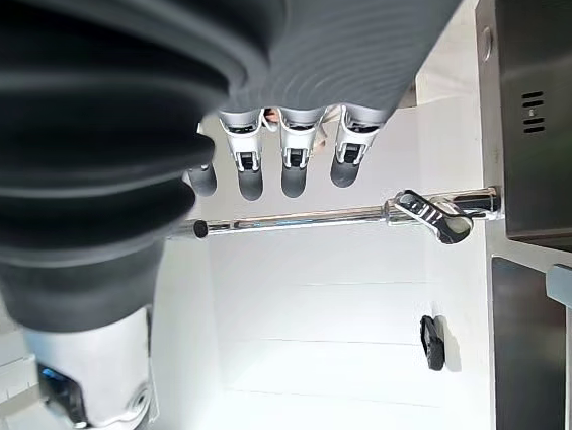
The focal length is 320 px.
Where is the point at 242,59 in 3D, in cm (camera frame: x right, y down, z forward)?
(-0.9, -3.0, 6.5)

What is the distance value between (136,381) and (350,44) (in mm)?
86

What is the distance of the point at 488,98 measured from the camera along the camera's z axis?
1.234 ft

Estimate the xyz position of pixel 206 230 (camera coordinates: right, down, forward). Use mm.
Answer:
(-98, 20, 381)

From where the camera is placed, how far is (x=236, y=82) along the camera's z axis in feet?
0.234

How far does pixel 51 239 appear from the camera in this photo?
1.79 inches

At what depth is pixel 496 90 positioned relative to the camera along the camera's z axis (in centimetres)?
35.5

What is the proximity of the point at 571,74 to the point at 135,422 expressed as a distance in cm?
44.3

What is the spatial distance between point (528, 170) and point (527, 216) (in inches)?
1.85

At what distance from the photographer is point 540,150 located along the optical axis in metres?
0.341

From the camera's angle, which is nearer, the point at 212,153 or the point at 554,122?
the point at 212,153

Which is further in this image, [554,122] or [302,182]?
[554,122]

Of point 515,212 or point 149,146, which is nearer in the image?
point 149,146

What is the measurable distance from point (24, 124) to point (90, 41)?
15mm

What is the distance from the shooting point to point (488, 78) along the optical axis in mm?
373

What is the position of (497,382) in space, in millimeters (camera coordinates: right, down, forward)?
(265, 211, 403)

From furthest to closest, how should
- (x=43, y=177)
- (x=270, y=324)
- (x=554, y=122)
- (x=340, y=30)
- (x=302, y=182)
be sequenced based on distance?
(x=270, y=324)
(x=554, y=122)
(x=302, y=182)
(x=340, y=30)
(x=43, y=177)

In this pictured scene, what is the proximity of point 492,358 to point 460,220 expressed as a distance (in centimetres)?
19.5

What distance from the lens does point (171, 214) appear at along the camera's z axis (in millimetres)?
60

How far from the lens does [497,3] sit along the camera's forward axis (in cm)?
33.9

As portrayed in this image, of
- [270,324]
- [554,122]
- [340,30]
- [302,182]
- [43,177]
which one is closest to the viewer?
[43,177]

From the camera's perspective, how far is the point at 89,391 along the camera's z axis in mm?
59

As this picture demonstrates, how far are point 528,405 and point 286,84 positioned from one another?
0.500m
